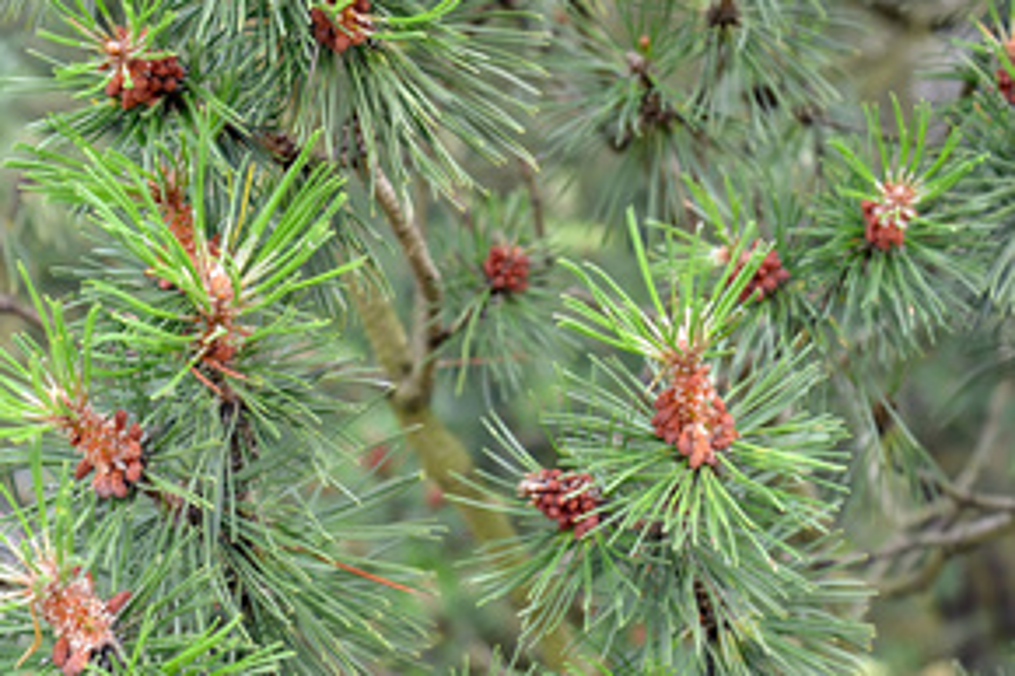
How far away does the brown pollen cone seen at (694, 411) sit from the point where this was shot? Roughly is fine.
62 centimetres
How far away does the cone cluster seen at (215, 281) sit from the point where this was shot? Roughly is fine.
58 centimetres
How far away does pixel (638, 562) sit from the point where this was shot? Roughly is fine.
67 centimetres
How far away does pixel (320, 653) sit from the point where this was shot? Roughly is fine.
66 centimetres
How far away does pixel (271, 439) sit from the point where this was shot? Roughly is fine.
65 centimetres
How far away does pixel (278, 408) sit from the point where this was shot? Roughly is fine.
62 centimetres
